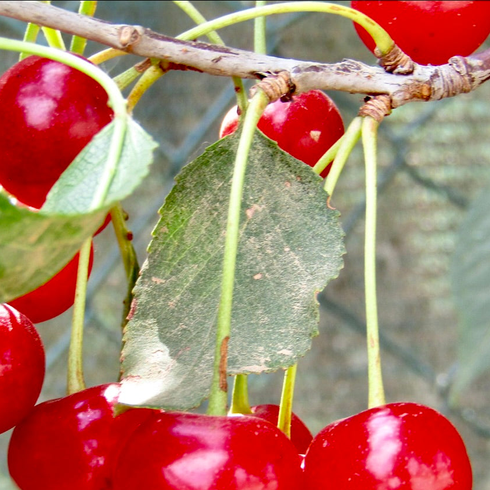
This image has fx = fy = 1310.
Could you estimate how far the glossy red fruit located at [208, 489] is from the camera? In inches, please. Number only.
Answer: 5.5
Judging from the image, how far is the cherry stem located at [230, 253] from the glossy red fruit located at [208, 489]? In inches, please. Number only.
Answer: 1.1
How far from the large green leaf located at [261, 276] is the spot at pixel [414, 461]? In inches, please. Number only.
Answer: 1.2
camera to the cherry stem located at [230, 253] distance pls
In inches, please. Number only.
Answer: 5.8
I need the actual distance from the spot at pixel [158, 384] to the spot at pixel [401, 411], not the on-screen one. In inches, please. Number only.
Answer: 1.1
